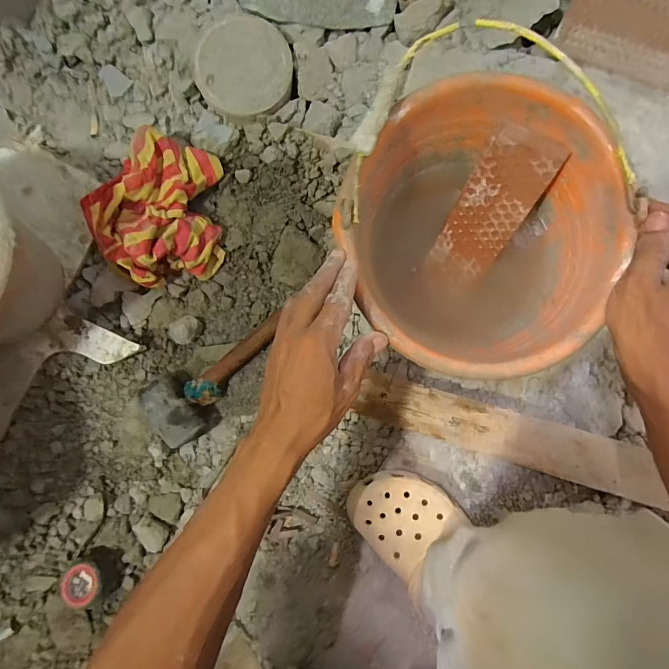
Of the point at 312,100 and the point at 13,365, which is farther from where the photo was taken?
the point at 312,100

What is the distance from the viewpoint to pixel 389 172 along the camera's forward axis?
418 millimetres

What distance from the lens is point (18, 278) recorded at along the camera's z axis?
16.79 inches

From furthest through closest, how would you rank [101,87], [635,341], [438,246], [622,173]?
[101,87] → [438,246] → [622,173] → [635,341]

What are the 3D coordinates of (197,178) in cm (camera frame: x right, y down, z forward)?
(-19.8, -22.4, 55.5)

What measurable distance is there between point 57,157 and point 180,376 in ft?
1.244

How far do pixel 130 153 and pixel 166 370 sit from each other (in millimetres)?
319

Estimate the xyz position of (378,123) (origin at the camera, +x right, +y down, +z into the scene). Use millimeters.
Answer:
(40, -188, 346)

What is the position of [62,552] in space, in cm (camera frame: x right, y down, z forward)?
(-39.7, 31.8, 56.3)

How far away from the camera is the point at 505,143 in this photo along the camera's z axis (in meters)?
0.393

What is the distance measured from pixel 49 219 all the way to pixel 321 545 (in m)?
0.605

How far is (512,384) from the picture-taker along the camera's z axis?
52.7cm

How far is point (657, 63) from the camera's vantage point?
1.804 ft

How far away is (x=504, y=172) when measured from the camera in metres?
0.402

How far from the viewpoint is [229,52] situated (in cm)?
59.8

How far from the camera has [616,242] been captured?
35.2cm

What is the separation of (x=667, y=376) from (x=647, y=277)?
0.257ft

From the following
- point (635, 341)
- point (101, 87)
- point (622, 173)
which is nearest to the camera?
point (635, 341)

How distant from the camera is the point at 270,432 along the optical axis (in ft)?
0.948

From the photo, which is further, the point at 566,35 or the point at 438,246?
the point at 566,35

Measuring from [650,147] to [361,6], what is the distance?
492 millimetres

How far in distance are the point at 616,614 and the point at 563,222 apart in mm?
414

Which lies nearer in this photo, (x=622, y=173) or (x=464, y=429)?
(x=622, y=173)
